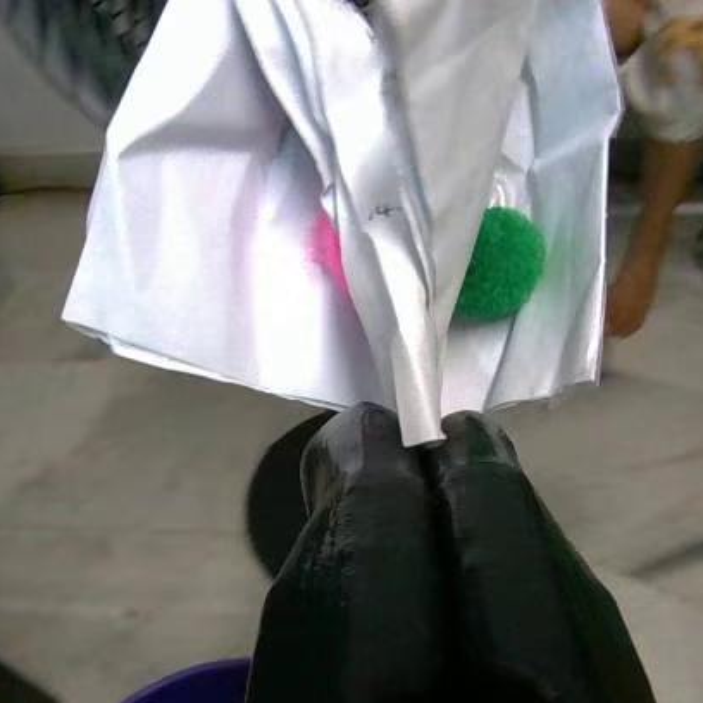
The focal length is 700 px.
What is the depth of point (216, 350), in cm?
11.2
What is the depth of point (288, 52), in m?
0.105
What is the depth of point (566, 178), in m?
0.120
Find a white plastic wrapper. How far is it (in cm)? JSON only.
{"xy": [223, 124], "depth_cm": 11.4}
